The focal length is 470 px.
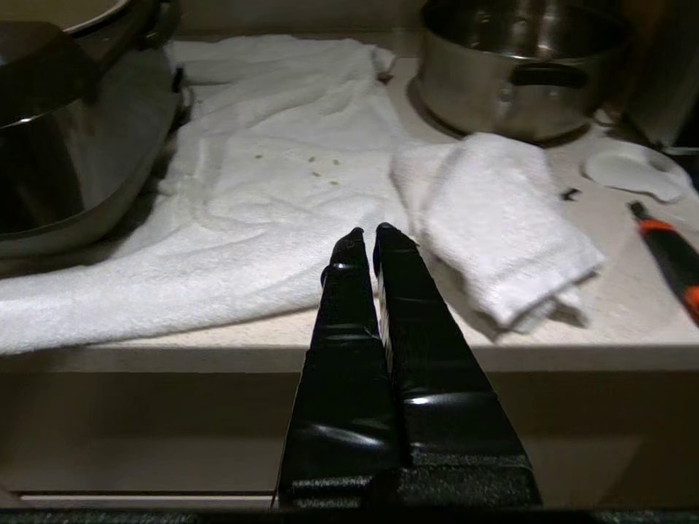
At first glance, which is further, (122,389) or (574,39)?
(574,39)

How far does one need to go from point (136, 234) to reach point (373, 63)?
43.1 cm

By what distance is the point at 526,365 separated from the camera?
1.282 ft

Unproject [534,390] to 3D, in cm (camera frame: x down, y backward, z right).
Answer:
(12.2, -44.3, 17.3)

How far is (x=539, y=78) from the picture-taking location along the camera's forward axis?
1.500 ft

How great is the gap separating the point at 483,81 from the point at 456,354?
50.7cm

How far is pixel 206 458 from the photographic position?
56.0 centimetres

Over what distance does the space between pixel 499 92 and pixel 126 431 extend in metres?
0.555

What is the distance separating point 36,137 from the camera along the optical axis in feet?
1.078

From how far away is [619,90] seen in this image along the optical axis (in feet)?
1.989

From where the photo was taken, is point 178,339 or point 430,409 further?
point 178,339

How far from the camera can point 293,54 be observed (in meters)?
0.704

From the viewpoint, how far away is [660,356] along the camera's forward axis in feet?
1.282

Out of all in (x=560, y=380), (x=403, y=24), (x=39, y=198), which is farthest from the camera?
(x=403, y=24)

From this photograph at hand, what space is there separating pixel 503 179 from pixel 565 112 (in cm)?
20.1

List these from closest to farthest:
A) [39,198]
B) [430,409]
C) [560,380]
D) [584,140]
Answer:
[430,409] → [39,198] → [560,380] → [584,140]

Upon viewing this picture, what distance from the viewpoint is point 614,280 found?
0.426 metres

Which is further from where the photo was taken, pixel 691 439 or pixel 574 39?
pixel 574 39

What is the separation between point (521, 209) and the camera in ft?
1.271

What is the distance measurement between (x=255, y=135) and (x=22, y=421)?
0.402 metres

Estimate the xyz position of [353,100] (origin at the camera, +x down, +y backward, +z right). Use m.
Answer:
(-0.218, -0.640, 0.005)

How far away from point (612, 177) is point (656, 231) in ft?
0.333

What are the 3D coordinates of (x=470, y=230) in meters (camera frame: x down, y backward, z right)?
(-0.025, -0.375, 0.095)
